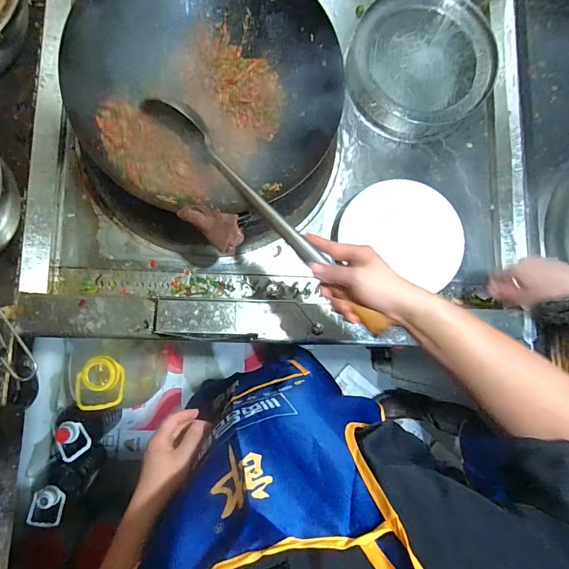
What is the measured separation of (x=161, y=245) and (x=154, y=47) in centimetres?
35.2

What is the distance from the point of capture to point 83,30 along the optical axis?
1.792 feet

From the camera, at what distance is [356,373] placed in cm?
147.8

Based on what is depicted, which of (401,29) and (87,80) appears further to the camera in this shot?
(401,29)

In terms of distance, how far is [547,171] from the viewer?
874 millimetres

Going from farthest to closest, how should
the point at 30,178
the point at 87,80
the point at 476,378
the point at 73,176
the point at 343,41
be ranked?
the point at 343,41 → the point at 73,176 → the point at 30,178 → the point at 87,80 → the point at 476,378

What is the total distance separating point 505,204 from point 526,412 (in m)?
0.55

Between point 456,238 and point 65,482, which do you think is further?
point 65,482

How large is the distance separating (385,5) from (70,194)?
765 mm

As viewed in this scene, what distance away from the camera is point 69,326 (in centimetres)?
61.3

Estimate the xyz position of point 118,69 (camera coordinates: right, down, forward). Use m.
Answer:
(-0.290, -0.369, 0.598)

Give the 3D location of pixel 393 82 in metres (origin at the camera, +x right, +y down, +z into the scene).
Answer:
(0.215, -0.409, 0.764)

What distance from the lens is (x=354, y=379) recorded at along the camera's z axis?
57.75 inches

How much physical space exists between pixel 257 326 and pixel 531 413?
1.348 feet

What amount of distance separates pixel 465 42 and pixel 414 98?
0.15 m

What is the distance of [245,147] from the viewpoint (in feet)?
2.23

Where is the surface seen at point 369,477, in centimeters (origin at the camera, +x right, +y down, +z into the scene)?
(6.7, 15.7, 28.8)

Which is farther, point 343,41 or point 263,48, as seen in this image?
point 343,41

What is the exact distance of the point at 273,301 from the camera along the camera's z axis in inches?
26.48

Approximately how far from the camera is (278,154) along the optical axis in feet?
2.15

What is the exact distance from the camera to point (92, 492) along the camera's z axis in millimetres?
1184

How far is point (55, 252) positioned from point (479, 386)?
731 mm

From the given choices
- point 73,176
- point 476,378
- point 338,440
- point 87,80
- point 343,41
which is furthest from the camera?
point 343,41
